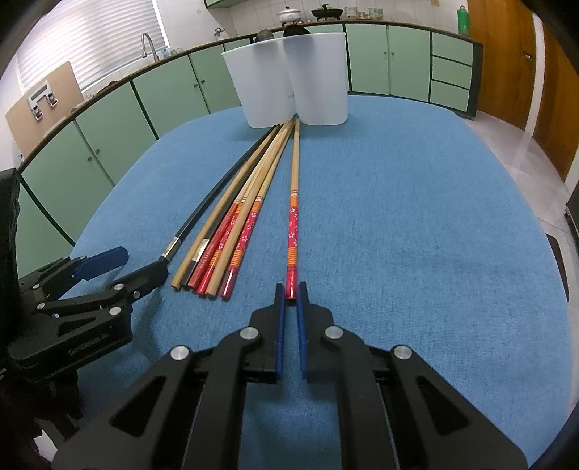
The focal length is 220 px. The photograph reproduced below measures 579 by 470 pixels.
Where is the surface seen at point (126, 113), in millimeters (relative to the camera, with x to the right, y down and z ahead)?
(-990, -745, 909)

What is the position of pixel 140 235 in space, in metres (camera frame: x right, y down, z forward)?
(-0.156, -0.001, 0.194)

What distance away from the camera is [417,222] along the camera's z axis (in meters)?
0.14

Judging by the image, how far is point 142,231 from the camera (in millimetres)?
198

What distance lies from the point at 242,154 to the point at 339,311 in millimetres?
208

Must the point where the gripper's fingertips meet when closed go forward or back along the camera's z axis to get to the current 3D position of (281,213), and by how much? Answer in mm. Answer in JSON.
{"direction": "forward", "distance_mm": 45}

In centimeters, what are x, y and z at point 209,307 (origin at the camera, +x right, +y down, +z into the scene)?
(-5.3, 4.7, 13.4)

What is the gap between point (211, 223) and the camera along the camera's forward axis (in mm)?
178

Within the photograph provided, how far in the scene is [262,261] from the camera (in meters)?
0.15

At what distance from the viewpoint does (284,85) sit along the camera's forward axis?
0.23 meters

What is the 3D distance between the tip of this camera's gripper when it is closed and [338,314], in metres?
0.03

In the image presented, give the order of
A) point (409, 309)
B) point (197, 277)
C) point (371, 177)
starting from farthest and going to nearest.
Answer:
1. point (371, 177)
2. point (197, 277)
3. point (409, 309)

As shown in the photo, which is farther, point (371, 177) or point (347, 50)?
point (347, 50)

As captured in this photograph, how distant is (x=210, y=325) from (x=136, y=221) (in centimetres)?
17.1

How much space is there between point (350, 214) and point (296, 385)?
0.12 m

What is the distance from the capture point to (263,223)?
0.17 m

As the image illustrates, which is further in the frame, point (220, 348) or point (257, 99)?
point (257, 99)

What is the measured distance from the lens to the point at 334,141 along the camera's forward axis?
0.23 meters

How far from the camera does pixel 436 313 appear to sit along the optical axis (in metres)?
0.10

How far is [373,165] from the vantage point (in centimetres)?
19.3

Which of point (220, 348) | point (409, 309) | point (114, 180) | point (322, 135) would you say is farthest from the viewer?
point (114, 180)

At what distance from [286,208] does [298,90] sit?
0.520 feet

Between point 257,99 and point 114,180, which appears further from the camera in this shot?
point 114,180

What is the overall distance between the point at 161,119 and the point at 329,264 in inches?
61.61

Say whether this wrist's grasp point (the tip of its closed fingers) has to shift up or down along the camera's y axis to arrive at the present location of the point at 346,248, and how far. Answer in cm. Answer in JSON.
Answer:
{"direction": "up", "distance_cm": 2.8}

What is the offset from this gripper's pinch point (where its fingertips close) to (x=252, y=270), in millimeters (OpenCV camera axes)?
(-26, -14, 17)

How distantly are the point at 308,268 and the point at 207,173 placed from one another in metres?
0.17
